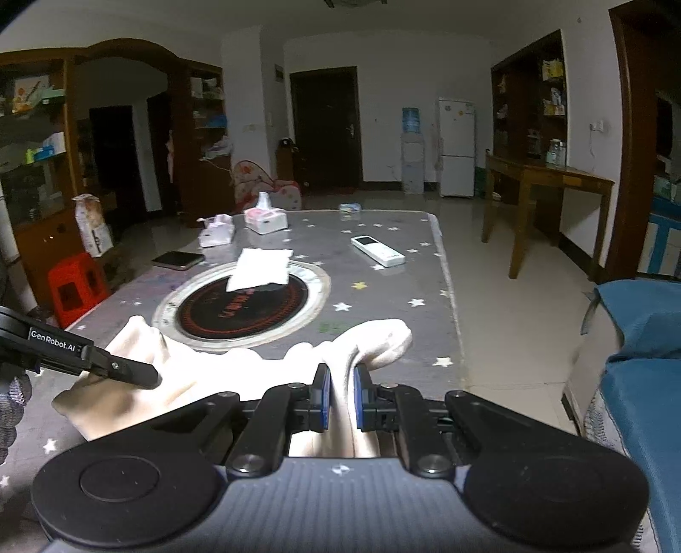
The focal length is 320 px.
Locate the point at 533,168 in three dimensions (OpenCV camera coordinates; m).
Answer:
(1.187, -0.779, 1.565)

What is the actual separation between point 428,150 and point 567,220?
8.318 feet

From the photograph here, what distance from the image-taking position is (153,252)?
2.901 meters

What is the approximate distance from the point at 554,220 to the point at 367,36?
3.640m

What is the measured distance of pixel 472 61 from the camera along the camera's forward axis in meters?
3.372

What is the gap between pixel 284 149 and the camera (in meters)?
4.105

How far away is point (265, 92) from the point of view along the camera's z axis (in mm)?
3497

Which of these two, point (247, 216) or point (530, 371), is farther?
point (530, 371)

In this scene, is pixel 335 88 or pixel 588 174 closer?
pixel 588 174

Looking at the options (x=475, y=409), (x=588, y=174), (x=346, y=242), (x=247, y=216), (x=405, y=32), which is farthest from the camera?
(x=405, y=32)

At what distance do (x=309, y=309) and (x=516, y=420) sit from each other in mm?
416

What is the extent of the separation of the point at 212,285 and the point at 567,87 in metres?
2.993

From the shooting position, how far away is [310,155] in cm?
451.2

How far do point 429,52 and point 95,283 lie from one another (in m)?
4.854

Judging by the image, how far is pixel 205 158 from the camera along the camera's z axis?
3444 millimetres

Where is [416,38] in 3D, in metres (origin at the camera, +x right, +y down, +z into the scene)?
(1.092, -3.712, 3.367)

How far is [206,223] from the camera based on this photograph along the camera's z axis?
806mm

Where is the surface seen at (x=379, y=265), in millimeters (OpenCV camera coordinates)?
(74, -56, 598)

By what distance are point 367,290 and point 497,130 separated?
455.6cm

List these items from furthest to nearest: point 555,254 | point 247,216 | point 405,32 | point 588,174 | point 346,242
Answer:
point 405,32 → point 555,254 → point 588,174 → point 247,216 → point 346,242

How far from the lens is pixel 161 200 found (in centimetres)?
413.7

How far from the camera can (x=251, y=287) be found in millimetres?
560

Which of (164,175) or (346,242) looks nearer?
(346,242)
